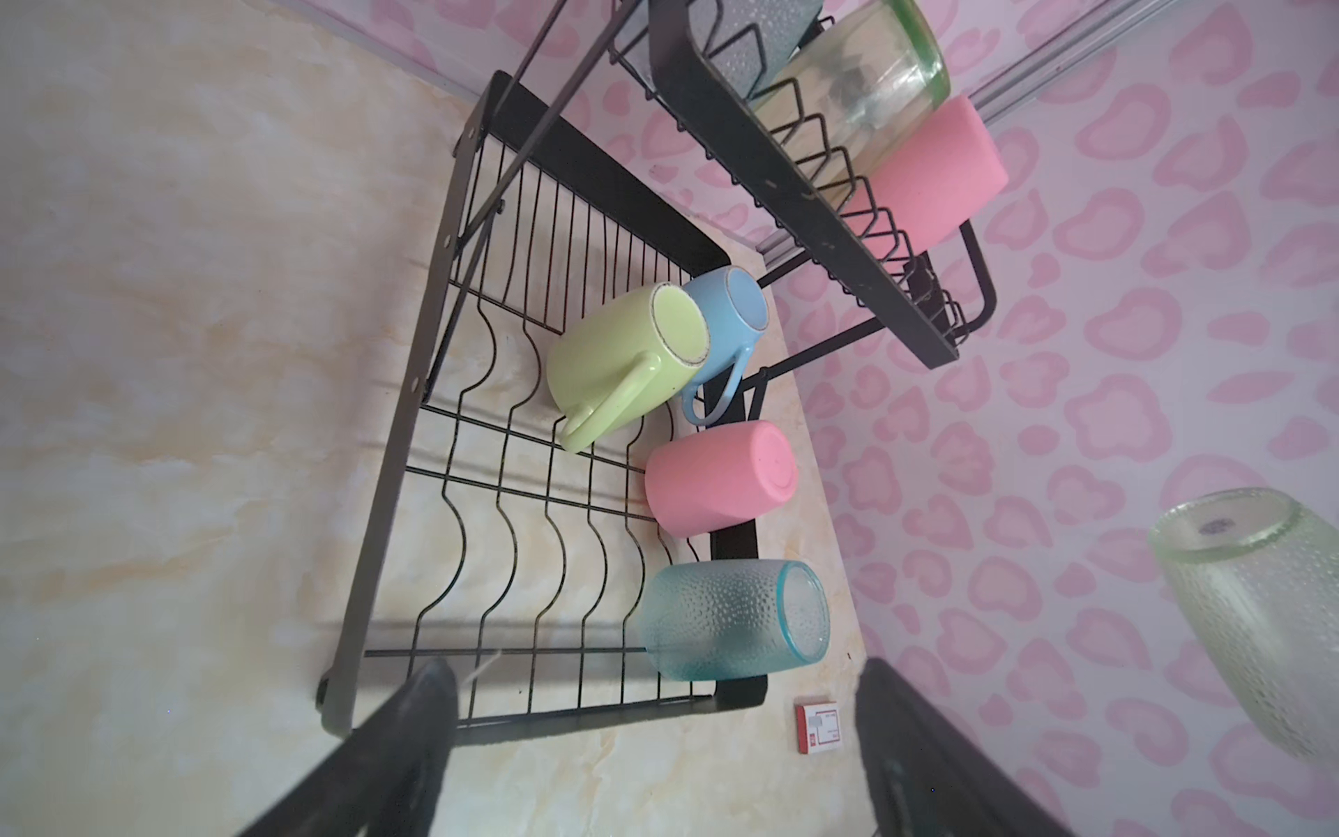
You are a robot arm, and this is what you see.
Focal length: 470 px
The picture puts the dish rack at [527, 518] at a depth of 12 inches.
The span of the yellow-green mug at [625, 358] along its longest direction is 5 inches.
Measured across, the yellow-green mug at [625, 358] comes to 3 inches.
